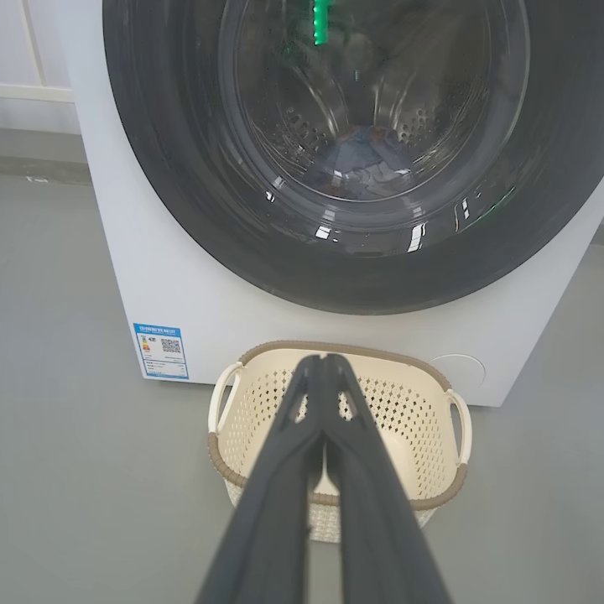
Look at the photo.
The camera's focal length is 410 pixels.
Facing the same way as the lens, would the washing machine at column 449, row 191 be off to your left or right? Right
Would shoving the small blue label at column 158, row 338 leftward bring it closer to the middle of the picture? No
